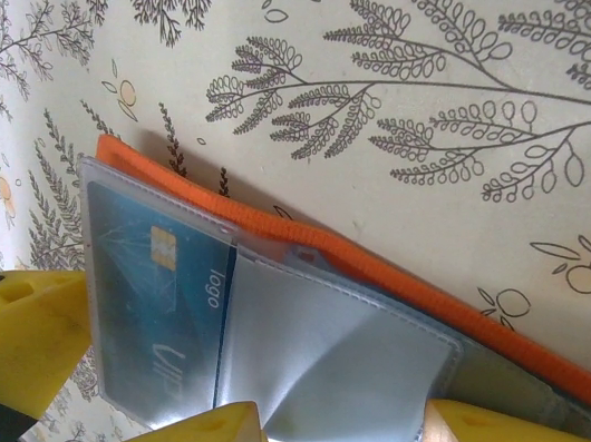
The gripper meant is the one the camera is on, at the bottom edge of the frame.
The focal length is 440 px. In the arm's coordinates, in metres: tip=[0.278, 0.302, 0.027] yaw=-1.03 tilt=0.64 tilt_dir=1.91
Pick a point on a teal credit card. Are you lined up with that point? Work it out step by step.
Teal credit card: at (163, 272)
Going straight down, the gripper lands at: (358, 407)
Gap right in the picture ≈ -0.057 m
Gap up in the picture ≈ 0.023 m
Picture right, in the arm's axes = (cos(yaw), sin(yaw)) = (cos(-1.03), sin(-1.03)) = (0.515, -0.857)
Picture up, in the arm's axes = (-sin(yaw), cos(yaw)) = (0.857, 0.515)
Move = gap right × picture right + gap up × picture up = -0.057 × (0.515, -0.857) + 0.023 × (0.857, 0.515) = (-0.010, 0.061) m
New position = tip + move = (0.278, 0.302) + (-0.010, 0.061) = (0.268, 0.363) m
Length of the move = √((-0.010)² + 0.061²) = 0.062 m
Lined up (within 0.02 m)? 0.062 ≥ 0.02, so no
